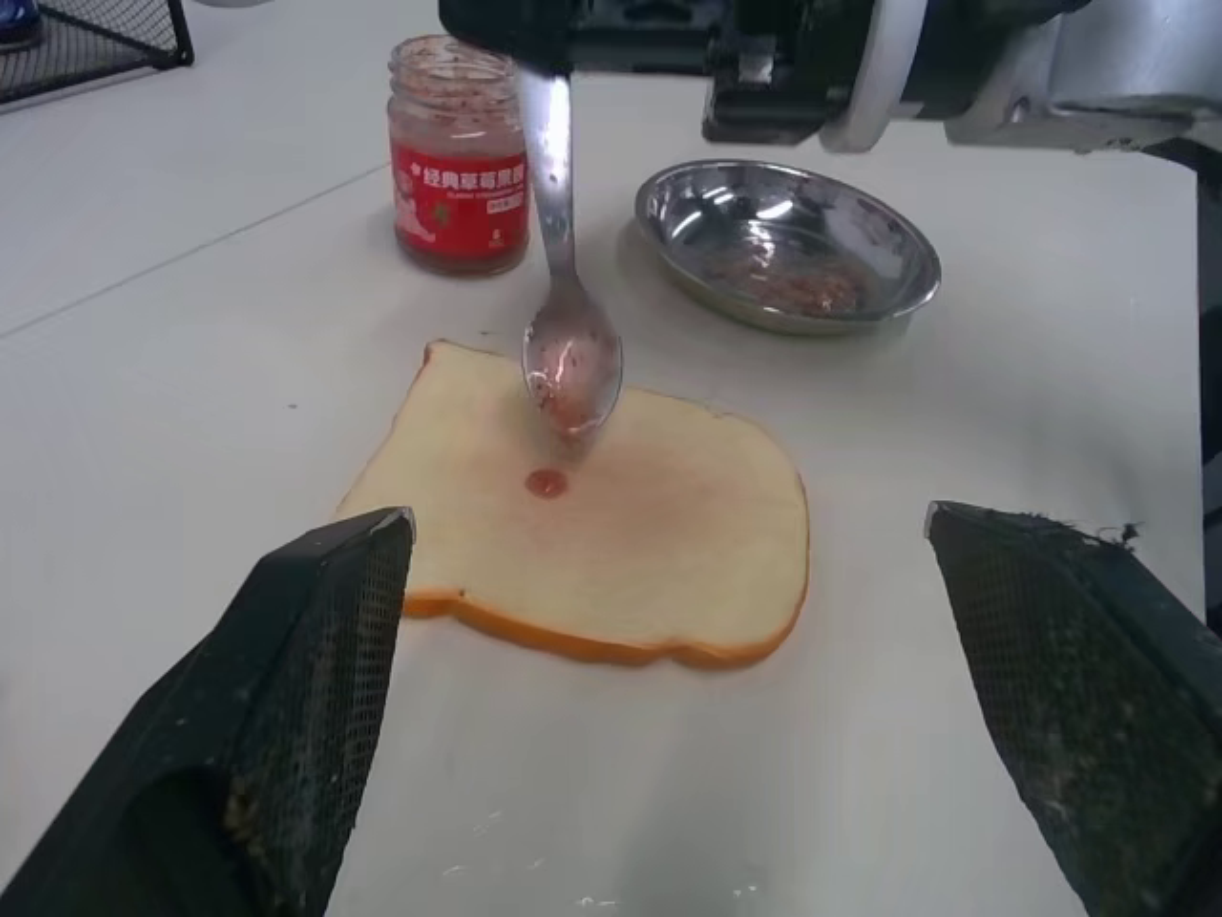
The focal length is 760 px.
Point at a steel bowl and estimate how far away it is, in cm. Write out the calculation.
Position in the image: (787, 239)
Opposite edges: (636, 213), (936, 288)
Apparent size = sqrt((936 - 636)^2 + (288 - 213)^2) = 309 px
Physical size ≈ 13.3 cm
Distance from the camera = focal length * physical size / apparent size = 760 * 13.3 / 309 = 32.7 cm
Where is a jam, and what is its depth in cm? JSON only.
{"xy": [457, 159], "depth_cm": 27.9}
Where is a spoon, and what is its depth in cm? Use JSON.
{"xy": [568, 285], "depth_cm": 21.4}
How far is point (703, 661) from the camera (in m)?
0.196
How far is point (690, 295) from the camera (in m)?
0.323
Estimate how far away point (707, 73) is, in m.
0.184
